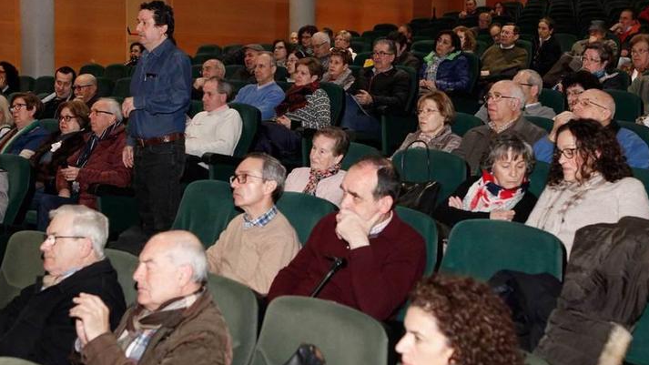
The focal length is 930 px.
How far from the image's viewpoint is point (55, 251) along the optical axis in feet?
9.61

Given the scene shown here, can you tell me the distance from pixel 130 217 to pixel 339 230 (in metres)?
2.41

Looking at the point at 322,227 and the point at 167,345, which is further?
the point at 322,227

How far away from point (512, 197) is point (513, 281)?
1181 millimetres

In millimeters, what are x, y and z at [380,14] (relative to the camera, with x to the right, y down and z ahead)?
(967, -2933, 16258)

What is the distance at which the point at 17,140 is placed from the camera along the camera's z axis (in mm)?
5954

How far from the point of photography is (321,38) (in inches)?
323

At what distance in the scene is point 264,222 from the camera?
3.44 meters

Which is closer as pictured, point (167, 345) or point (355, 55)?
point (167, 345)

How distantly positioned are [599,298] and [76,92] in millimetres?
4737

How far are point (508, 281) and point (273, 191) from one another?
112 centimetres

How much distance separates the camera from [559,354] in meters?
2.53

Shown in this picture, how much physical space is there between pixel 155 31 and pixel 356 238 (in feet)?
6.22

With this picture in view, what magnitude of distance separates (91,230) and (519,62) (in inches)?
227

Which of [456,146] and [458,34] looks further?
[458,34]

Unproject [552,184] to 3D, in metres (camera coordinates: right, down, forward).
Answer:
(0.86, 0.01, 3.53)

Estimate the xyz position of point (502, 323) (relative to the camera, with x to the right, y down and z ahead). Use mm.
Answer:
(361, 285, 1891)

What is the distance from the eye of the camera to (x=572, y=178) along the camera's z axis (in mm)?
3432

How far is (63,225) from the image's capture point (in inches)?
116

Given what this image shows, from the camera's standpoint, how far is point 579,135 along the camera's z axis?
3394 millimetres

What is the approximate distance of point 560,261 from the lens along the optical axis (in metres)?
2.91

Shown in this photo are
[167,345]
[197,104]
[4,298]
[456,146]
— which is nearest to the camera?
[167,345]

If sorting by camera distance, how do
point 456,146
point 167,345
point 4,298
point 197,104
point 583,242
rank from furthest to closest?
point 197,104
point 456,146
point 4,298
point 583,242
point 167,345
